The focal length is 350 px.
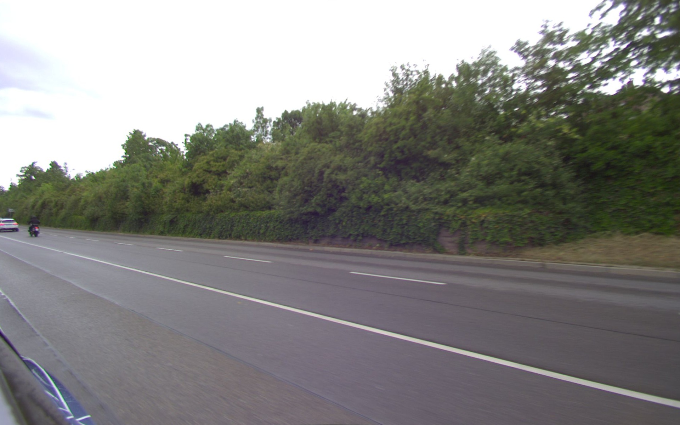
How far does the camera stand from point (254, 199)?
1877cm

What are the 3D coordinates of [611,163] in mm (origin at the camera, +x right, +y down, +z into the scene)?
(8237, -1381, 10511)

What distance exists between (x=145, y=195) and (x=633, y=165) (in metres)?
29.3

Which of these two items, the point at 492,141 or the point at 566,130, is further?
the point at 492,141

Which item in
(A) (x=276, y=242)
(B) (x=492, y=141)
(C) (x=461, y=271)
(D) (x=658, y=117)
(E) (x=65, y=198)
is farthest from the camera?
(E) (x=65, y=198)

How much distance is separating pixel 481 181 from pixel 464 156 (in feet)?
6.33

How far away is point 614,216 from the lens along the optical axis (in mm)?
10362

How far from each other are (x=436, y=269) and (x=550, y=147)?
577 centimetres

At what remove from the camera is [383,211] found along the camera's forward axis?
12937mm

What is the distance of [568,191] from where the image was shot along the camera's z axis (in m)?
10.3

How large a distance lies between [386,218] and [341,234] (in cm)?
221

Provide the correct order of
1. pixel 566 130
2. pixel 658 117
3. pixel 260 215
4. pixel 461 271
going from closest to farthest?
pixel 461 271, pixel 658 117, pixel 566 130, pixel 260 215

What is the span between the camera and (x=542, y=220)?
34.3ft

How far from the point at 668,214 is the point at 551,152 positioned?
11.0 ft

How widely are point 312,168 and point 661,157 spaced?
1129 cm

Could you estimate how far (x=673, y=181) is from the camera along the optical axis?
9.49 m

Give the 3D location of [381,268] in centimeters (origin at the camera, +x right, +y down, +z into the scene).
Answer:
(125, 150, 950)

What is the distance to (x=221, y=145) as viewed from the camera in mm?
29527

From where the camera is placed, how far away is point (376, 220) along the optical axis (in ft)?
43.4

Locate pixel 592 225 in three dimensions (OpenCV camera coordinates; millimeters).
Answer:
(7690, 419, 10531)

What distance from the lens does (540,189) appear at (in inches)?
421

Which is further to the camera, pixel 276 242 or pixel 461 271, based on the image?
pixel 276 242

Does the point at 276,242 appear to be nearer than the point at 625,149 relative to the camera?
No
